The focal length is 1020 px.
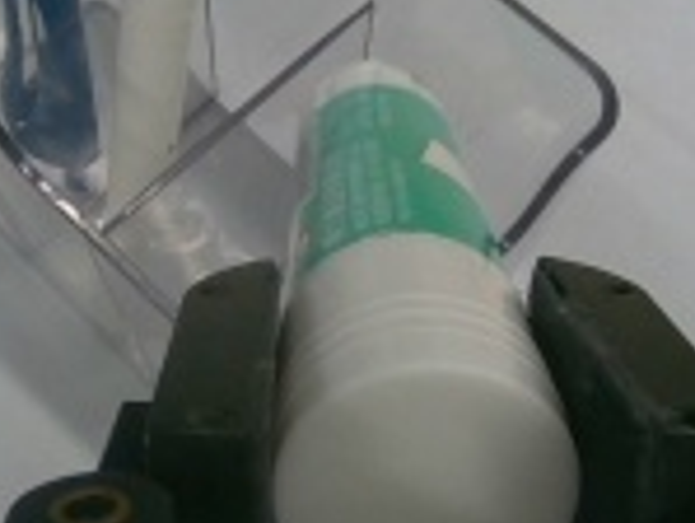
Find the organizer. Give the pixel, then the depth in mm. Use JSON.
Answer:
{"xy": [543, 119], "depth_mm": 150}

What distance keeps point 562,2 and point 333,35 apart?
0.124 meters

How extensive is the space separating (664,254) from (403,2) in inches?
4.51

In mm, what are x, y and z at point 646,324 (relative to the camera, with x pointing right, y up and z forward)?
(26, -6, 90)

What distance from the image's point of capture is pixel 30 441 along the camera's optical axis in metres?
0.213

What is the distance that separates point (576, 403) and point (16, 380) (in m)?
0.160

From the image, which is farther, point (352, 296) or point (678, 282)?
point (678, 282)

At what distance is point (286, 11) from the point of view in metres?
0.178

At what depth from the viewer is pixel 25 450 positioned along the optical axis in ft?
0.696

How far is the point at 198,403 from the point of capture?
0.255 feet

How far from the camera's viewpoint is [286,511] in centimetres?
8.5

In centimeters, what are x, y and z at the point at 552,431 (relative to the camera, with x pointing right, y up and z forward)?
(1.7, -1.4, 8.4)

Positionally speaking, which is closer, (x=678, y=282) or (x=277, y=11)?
(x=277, y=11)

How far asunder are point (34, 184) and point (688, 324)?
6.14 inches

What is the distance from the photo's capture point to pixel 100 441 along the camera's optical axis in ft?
0.702

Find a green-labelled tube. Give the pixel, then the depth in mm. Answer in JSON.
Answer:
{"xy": [403, 338], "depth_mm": 86}

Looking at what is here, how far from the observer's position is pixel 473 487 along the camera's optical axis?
0.278 ft

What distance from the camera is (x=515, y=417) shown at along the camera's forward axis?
84 mm
